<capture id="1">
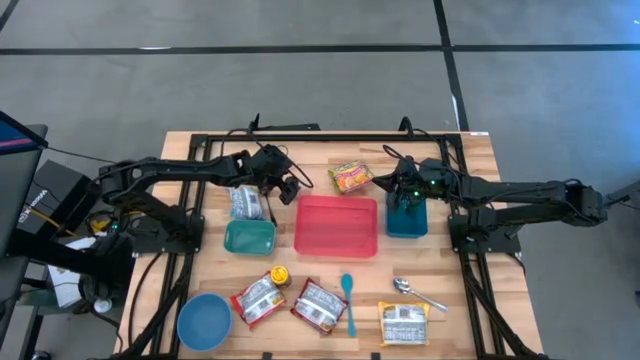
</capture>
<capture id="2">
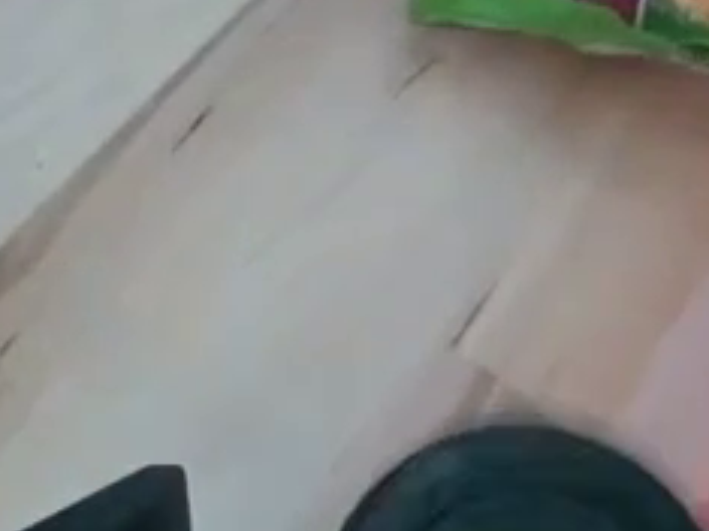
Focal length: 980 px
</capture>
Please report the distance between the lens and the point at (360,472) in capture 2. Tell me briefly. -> About 20.7 centimetres from the camera.
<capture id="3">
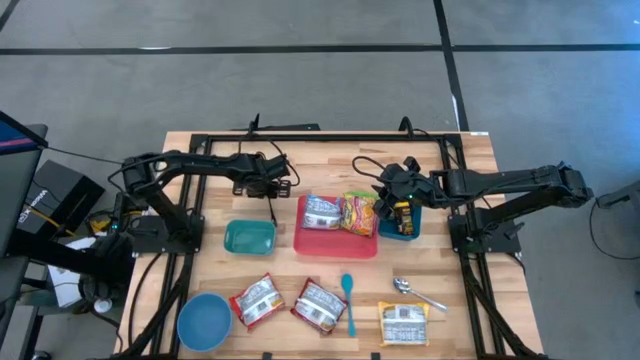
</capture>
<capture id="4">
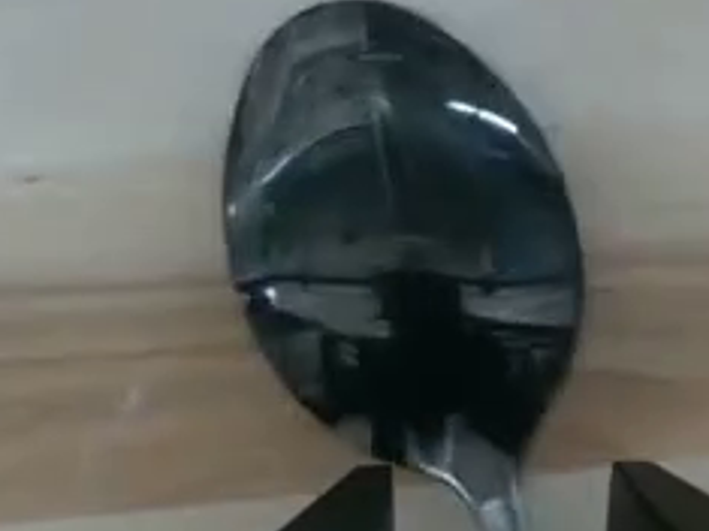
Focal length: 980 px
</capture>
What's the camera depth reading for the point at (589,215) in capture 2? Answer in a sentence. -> It's about 23.7 centimetres away.
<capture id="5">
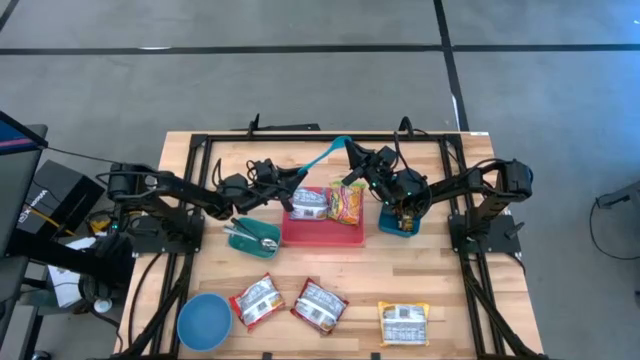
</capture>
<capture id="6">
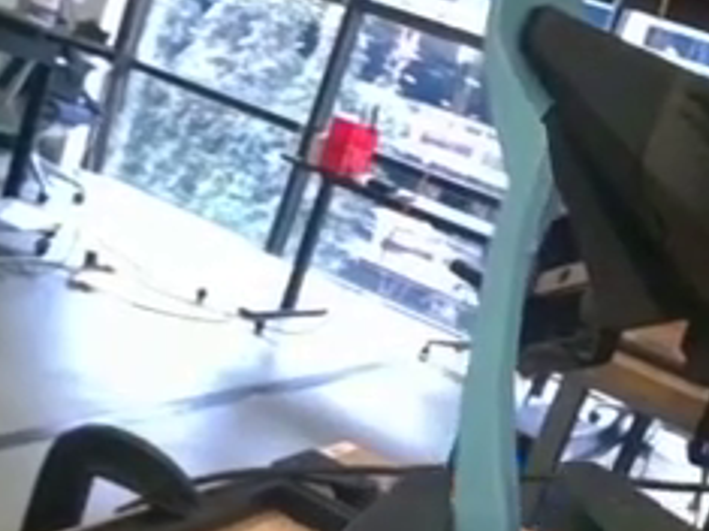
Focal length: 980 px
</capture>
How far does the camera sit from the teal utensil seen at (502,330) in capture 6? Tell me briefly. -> About 11.2 centimetres.
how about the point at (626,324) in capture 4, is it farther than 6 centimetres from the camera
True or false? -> True.
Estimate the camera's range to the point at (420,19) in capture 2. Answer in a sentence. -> The depth is 24.1 centimetres.
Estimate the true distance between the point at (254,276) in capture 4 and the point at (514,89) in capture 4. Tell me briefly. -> About 3.8 centimetres apart.
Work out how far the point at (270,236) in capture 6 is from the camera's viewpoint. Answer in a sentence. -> It's about 493.8 centimetres away.
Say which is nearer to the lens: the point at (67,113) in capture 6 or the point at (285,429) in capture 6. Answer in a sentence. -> It's the point at (285,429) in capture 6.
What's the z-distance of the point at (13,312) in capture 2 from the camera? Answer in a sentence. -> It's 21.8 centimetres away.
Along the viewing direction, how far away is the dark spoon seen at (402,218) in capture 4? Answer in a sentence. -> I'd estimate 11.2 centimetres.
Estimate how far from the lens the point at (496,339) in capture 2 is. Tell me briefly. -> Estimated at 22.2 centimetres.
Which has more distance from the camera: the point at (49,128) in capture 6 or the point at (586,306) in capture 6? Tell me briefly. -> Looks like the point at (49,128) in capture 6.
